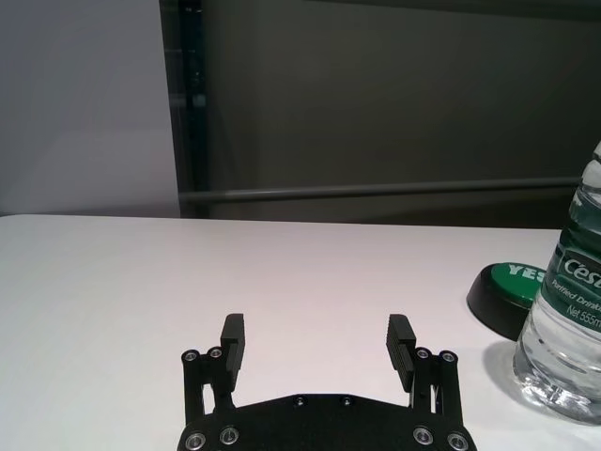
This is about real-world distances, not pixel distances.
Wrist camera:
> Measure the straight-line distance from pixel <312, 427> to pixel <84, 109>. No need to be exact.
roughly 441 mm
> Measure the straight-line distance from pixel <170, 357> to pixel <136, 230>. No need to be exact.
roughly 218 mm
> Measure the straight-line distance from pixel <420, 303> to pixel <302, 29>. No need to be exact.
roughly 399 mm
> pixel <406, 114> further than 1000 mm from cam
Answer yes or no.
no
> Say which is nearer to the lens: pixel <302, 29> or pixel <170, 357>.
pixel <170, 357>
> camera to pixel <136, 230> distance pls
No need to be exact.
roughly 430 mm
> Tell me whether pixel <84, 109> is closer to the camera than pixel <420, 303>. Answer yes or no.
no
